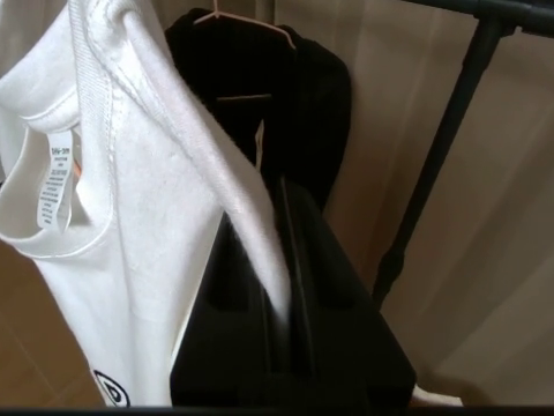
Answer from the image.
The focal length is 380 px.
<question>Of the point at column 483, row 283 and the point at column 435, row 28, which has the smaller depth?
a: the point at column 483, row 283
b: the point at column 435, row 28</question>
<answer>b</answer>
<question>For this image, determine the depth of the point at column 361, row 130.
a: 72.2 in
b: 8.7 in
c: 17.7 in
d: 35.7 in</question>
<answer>d</answer>
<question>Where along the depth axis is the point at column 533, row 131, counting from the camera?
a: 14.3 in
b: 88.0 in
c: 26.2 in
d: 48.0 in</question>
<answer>c</answer>
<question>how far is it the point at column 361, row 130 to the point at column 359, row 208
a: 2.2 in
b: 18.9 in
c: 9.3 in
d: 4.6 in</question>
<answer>c</answer>
